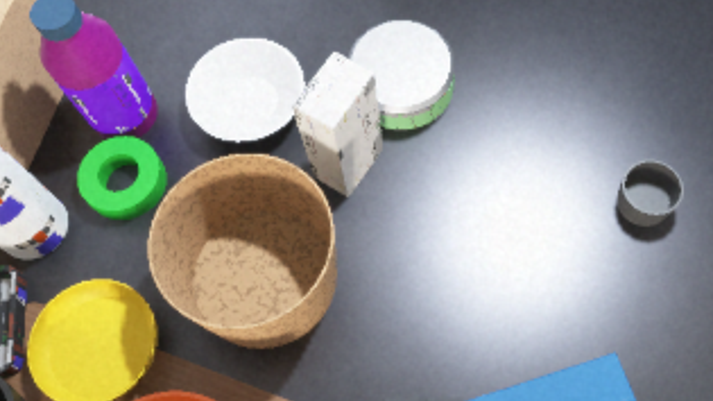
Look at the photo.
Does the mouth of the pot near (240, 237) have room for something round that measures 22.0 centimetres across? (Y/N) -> N
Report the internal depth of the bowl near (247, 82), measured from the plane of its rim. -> Approximately 2.1 centimetres
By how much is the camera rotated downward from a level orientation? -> Approximately 67°
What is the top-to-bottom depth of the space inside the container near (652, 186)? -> Approximately 2.4 centimetres
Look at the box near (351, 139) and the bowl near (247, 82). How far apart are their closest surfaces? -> Approximately 3.4 centimetres
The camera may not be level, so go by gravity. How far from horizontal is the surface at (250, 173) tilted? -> Approximately 86°
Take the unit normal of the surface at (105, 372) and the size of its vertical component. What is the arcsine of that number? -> Approximately 90°
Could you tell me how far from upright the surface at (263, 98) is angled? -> Approximately 89°
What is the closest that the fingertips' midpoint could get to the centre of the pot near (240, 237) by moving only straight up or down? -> Approximately 19.8 centimetres
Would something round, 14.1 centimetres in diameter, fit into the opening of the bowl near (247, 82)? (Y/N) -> N
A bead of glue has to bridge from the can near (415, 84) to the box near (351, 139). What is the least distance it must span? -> Approximately 1.4 centimetres
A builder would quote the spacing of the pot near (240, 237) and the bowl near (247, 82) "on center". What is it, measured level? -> Approximately 14.8 centimetres
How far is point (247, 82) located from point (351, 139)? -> Approximately 14.3 centimetres
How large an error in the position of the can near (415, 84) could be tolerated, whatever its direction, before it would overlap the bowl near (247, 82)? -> Approximately 3.4 centimetres
